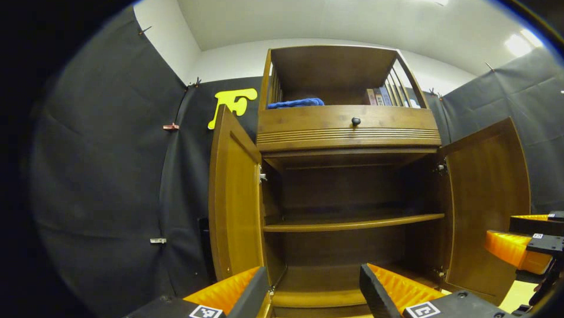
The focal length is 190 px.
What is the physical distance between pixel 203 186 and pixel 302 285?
74.5cm

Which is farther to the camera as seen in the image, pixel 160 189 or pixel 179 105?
pixel 179 105

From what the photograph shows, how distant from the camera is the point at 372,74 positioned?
31.62 inches

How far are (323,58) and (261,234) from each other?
2.758ft

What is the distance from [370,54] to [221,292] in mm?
974

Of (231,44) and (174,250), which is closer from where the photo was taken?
(174,250)

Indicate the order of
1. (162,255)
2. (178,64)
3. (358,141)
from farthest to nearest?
(178,64) > (162,255) > (358,141)

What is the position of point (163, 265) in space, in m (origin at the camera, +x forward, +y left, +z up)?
(0.732, 0.690, -0.614)

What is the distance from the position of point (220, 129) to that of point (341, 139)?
34.1 centimetres

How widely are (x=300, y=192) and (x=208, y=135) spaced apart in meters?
0.649

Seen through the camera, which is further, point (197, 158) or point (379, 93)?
point (197, 158)

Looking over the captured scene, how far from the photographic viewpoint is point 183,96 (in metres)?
1.136

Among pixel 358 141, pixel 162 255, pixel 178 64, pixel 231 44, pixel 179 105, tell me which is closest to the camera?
pixel 358 141

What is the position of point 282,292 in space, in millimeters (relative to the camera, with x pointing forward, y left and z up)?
(496, 17, -509)

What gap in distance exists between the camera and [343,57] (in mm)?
726

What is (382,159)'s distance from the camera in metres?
0.582

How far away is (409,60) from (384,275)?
248.7cm

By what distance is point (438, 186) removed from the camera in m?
0.417

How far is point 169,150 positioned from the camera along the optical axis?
0.981 meters

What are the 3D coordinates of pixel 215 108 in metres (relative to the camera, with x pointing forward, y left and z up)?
(1.113, 0.427, 0.369)

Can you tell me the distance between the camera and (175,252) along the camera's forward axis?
814 mm

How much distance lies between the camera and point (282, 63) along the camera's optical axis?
800 millimetres

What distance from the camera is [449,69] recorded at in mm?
1467
